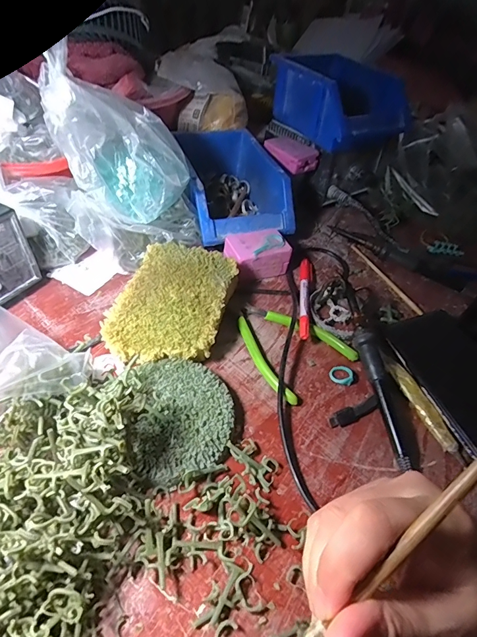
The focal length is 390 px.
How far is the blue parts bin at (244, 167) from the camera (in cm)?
51.5
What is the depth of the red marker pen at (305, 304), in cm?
43.6
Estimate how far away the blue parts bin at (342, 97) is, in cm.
55.6
